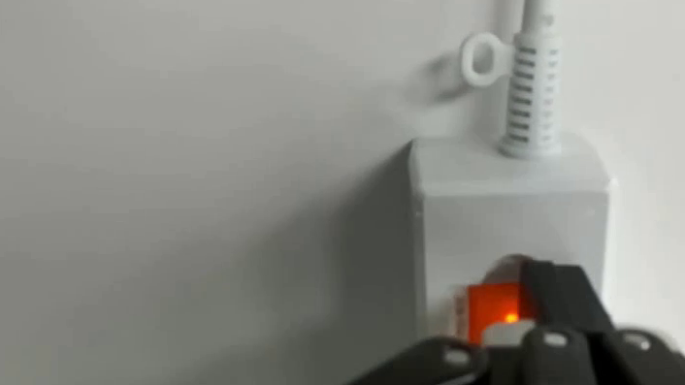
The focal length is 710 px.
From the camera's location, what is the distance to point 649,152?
0.194 m

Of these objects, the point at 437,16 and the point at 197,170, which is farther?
the point at 197,170

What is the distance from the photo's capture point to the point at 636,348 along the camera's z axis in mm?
119

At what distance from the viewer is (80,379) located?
239 millimetres

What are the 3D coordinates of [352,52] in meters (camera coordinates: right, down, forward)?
(0.003, -0.037, 0.190)

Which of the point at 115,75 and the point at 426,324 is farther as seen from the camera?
the point at 115,75

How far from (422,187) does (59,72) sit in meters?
0.103

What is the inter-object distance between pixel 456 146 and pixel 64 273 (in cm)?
12.4

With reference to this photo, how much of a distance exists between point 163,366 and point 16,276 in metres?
0.051

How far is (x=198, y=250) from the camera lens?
217mm

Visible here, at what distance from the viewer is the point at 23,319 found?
0.231 metres

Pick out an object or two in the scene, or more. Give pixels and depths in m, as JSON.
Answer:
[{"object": "orange switch", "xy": [491, 304], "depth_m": 0.170}]

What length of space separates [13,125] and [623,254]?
6.96 inches

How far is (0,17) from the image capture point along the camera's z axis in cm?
19.6

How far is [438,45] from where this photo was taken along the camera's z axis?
0.615 feet

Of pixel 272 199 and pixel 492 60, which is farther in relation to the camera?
pixel 272 199

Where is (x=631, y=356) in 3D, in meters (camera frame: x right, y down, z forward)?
(0.050, 0.028, 0.117)

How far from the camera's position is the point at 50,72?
0.200m
